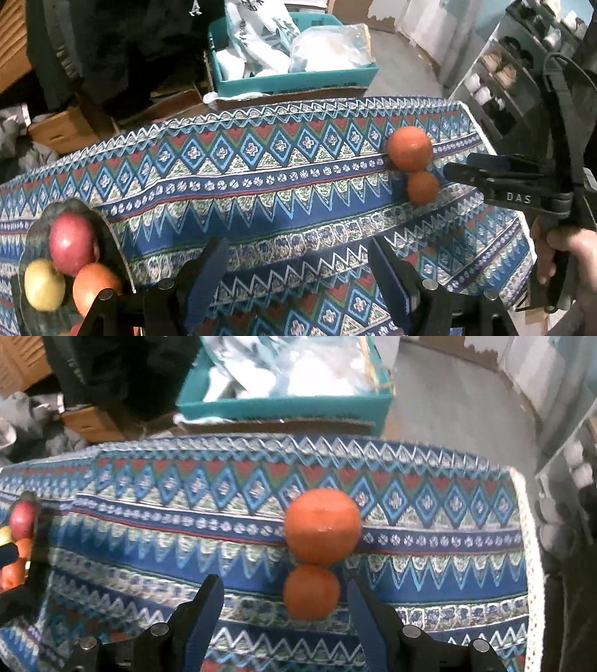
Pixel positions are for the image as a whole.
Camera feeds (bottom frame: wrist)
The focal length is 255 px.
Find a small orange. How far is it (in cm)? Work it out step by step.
Location: (312, 591)
Edges: (283, 592), (340, 592)
Apparent size = 340 − 283 = 57 px
Actual size ≈ 4.5 cm
Distance = focal length × actual size / apparent size = 255 × 4.5 / 57 = 20.1 cm
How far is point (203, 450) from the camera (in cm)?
27.6
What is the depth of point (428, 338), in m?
0.99
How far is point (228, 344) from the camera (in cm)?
36.6
